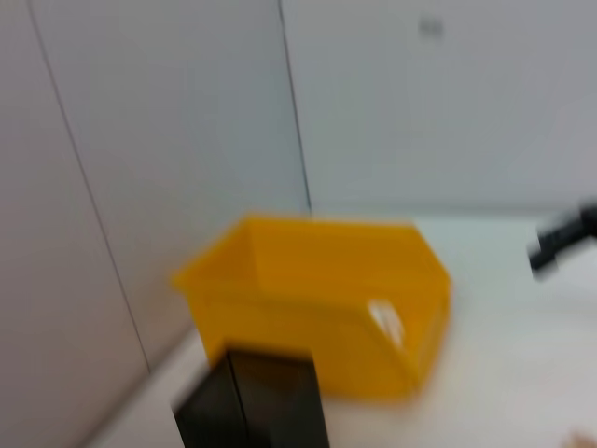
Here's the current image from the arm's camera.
Input: What depth would a depth sensor at the camera report for the pen holder at 255,399?
Output: 0.415 metres
Input: Compute the depth of the spot at 247,368 in camera coordinates.
Output: 0.427 metres
Input: Farther one, the spot at 203,173 or the spot at 124,157?
Output: the spot at 203,173
Input: For this image, is the spot at 251,242 less than 0.28 metres away from the camera? Return a boolean.
Output: false
Input: Which lies at the greater depth: the spot at 318,271 or the spot at 277,373?
Output: the spot at 318,271
Input: How far is the spot at 484,116 from where the picture was taken?
Output: 0.741 metres
